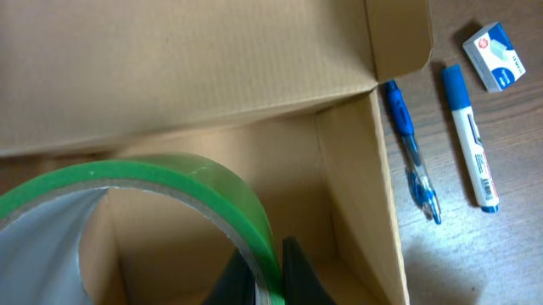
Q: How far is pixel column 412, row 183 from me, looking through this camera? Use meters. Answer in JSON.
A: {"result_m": 0.253}
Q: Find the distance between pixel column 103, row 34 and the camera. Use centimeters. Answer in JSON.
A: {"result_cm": 12.2}
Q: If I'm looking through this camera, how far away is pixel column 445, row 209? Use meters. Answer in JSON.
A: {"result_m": 0.258}
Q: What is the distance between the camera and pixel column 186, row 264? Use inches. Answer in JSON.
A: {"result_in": 9.1}
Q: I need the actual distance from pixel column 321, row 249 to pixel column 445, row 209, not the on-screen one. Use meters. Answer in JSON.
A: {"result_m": 0.126}
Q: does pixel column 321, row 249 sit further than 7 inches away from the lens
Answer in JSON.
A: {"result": true}
